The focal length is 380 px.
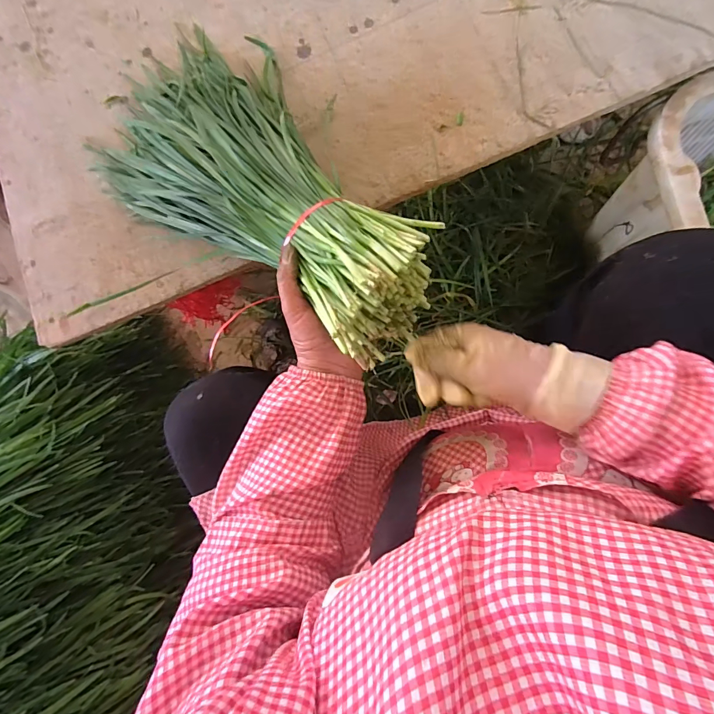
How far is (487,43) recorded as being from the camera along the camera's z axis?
42.1 cm

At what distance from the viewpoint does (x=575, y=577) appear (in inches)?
6.14

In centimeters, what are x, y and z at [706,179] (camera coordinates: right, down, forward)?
(49.1, -25.0, 54.0)

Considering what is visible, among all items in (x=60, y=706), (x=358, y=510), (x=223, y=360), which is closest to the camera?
(x=358, y=510)

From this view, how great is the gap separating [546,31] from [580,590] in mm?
529

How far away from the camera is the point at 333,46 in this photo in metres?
0.451

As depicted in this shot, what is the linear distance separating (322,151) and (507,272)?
33.6 cm

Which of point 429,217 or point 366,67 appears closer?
point 366,67

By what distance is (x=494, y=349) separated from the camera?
277 millimetres

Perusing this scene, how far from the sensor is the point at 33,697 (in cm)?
38.8

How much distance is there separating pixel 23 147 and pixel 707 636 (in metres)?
0.748

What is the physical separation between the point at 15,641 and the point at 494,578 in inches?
20.40

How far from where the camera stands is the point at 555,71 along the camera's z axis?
40.8 centimetres

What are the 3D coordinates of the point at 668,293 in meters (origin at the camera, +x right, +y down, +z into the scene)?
(0.247, -0.050, 0.304)

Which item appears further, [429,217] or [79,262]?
[429,217]

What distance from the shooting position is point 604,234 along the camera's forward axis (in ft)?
1.892

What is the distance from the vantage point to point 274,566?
0.274m

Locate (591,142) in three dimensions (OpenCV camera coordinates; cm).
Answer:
(47.4, -43.4, 77.7)

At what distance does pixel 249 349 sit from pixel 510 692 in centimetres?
75.4

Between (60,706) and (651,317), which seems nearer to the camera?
(651,317)

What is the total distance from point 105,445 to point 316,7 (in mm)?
649

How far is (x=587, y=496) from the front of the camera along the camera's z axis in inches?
9.50

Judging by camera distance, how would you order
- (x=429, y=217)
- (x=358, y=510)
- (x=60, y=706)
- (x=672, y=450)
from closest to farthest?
(x=672, y=450), (x=358, y=510), (x=60, y=706), (x=429, y=217)
